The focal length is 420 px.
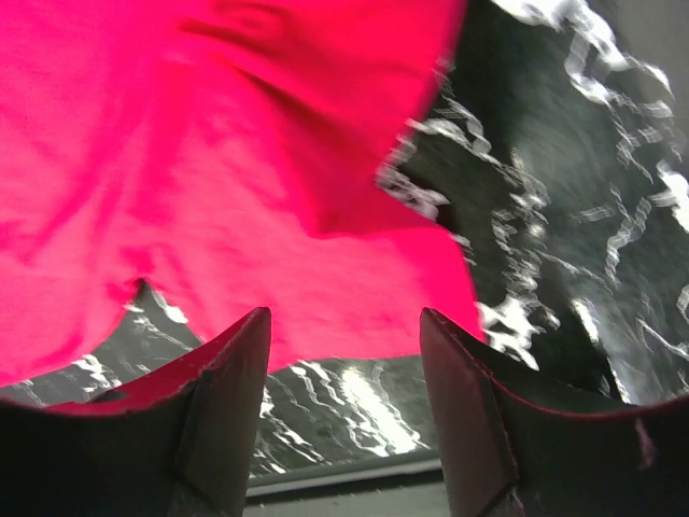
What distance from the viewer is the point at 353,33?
16.9cm

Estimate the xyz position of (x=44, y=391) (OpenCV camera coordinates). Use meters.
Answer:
(-0.284, 0.120, 0.388)

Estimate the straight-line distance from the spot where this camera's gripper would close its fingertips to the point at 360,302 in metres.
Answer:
0.099

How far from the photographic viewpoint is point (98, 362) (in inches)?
13.48

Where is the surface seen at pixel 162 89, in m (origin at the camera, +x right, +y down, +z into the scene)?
(-0.085, -0.079, 0.191)

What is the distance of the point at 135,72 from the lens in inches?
7.58

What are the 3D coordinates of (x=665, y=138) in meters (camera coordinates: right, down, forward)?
(0.129, -0.051, 0.170)

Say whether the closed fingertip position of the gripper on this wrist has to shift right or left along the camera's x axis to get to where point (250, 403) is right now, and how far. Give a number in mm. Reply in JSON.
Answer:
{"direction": "left", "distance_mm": 26}

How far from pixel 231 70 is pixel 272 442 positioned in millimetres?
289

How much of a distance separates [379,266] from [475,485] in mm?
151

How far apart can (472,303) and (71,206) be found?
238 mm

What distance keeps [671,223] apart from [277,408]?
10.84 inches

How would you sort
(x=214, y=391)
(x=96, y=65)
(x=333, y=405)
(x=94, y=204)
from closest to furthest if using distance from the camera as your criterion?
(x=214, y=391), (x=96, y=65), (x=94, y=204), (x=333, y=405)

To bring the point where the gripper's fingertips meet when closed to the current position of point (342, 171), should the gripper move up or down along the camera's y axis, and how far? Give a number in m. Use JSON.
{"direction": "up", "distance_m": 0.064}

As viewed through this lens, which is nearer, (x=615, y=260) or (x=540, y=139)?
(x=540, y=139)

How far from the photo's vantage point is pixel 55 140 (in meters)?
0.228

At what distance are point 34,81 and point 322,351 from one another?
0.218 m

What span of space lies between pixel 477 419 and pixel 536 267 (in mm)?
149

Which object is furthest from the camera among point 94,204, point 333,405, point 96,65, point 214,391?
point 333,405

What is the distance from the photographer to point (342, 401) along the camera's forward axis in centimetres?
30.3

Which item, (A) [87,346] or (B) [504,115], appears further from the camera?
(A) [87,346]

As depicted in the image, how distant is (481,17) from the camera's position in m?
0.161

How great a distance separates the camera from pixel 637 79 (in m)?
0.161

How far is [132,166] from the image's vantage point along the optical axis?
0.223 m

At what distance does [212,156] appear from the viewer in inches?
8.42

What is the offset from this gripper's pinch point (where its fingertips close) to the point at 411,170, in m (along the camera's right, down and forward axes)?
(0.032, -0.063, 0.051)

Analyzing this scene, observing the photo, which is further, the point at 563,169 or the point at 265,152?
the point at 265,152
